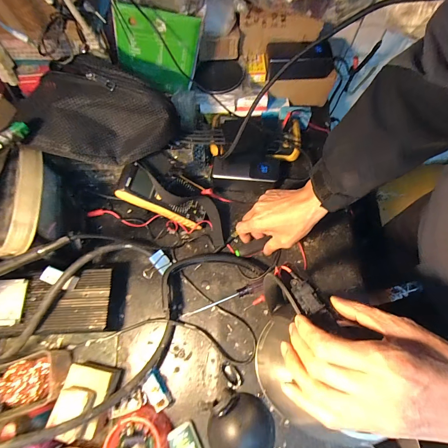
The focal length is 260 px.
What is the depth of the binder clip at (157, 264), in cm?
47.5
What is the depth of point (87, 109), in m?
0.341
